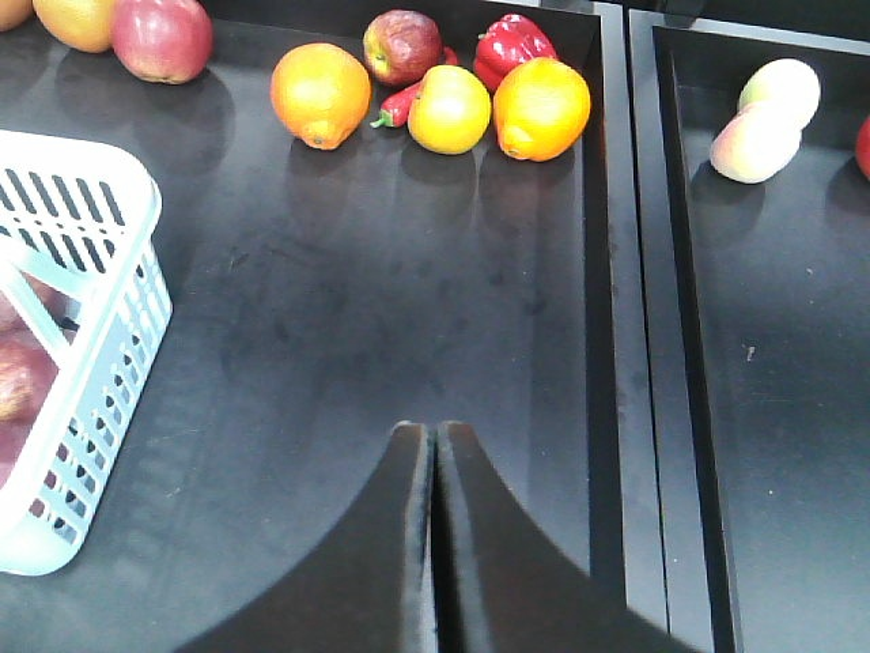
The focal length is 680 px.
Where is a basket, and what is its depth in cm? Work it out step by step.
Pixel: (79, 203)
Edge pixels: (85, 142), (85, 538)
Apparent span = 538 - 142 = 396 px
Physical span: about 26.1 cm
Distance = focal length * physical span / apparent span = 680 * 26.1 / 396 = 44.8 cm
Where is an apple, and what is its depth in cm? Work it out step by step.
Pixel: (403, 40)
Edge pixels: (363, 48), (442, 48)
Apparent span = 442 - 363 = 79 px
Physical span: about 8.0 cm
Distance = focal length * physical span / apparent span = 680 * 8.0 / 79 = 68.9 cm
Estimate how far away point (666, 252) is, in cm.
55.1
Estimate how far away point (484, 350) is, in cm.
56.2
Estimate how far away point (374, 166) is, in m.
0.666
